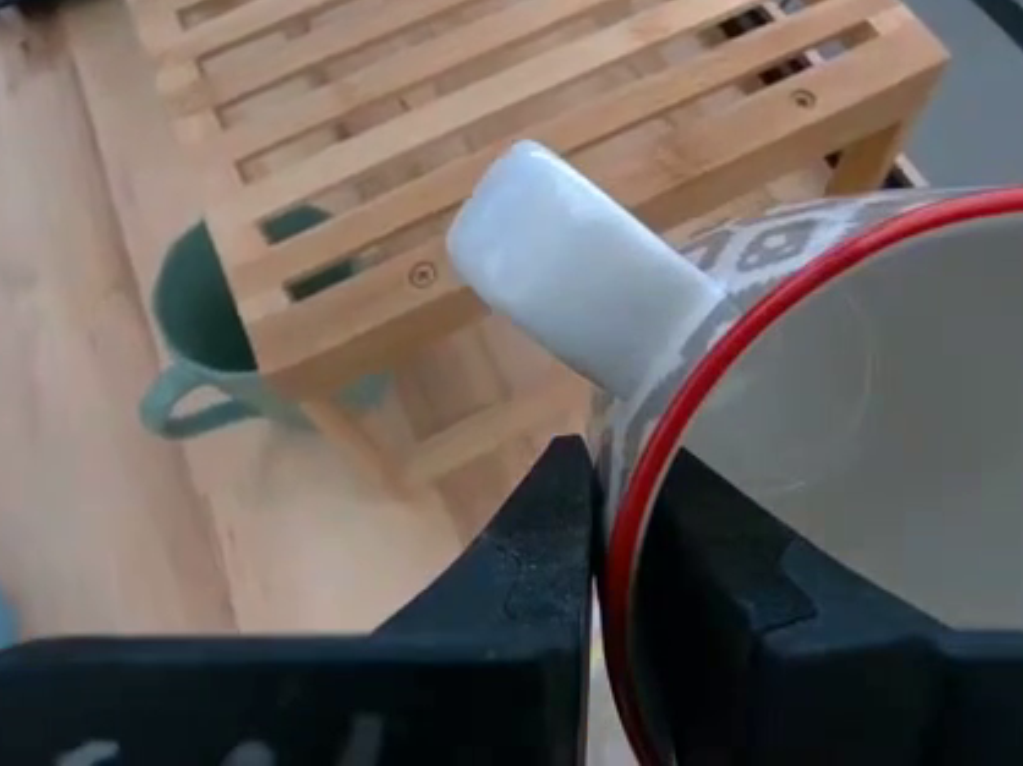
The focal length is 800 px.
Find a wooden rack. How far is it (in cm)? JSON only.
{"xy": [390, 28], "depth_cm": 29.7}
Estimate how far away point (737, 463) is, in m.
0.135
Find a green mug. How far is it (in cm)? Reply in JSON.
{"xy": [194, 304], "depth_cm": 35.4}
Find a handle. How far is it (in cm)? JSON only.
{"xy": [559, 255], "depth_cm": 8.1}
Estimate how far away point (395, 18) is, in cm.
29.8
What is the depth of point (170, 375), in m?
0.338
